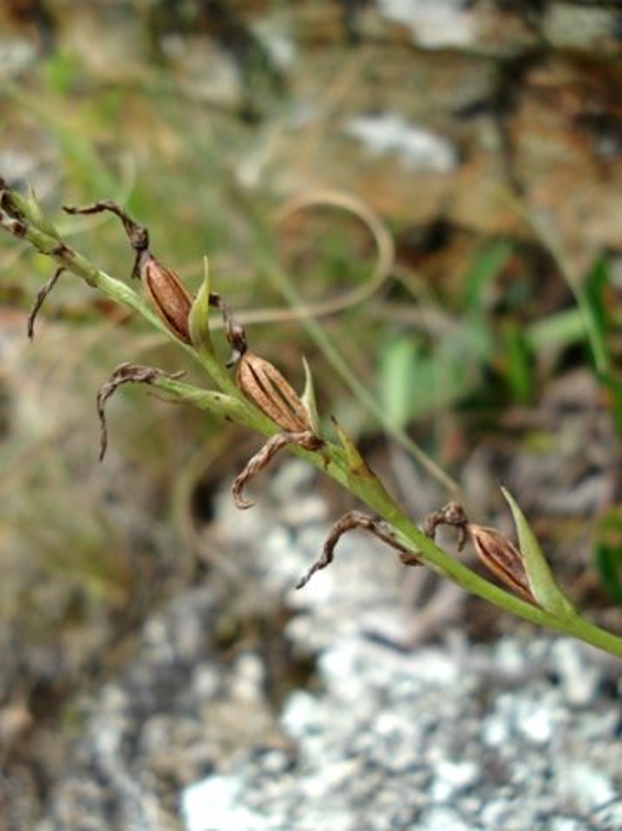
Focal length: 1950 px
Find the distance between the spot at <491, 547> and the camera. The depth of the spot at <491, 547> is 17.3 centimetres.
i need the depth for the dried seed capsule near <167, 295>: By my estimate, the dried seed capsule near <167, 295> is 16.7 centimetres from the camera.
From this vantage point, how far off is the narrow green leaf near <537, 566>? The camera sees the narrow green leaf near <537, 566> at a depth of 17.0 centimetres.
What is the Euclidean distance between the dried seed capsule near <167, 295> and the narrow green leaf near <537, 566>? The straight-line distance between the dried seed capsule near <167, 295> and the narrow green leaf near <537, 566> is 4.0 centimetres.
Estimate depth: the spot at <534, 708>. The distance between the lens and the spot at <534, 708> is 22.6 centimetres.
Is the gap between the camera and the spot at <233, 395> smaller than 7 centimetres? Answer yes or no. no
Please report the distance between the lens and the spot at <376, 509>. The image puts the spot at <376, 509> at a depth of 17.0 centimetres.
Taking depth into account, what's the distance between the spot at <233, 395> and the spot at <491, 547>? The spot at <491, 547> lies at a distance from the spot at <233, 395> of about 2.7 centimetres.
